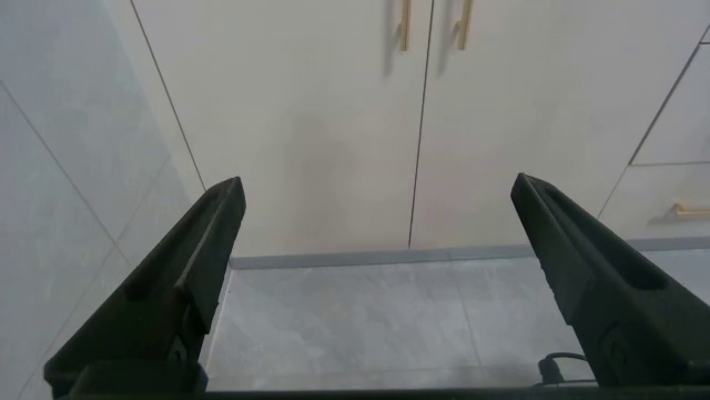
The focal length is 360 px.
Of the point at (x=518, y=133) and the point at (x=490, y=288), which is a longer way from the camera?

point at (x=490, y=288)

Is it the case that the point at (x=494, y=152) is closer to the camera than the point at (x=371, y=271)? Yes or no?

yes

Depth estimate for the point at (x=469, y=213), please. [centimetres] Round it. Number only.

76

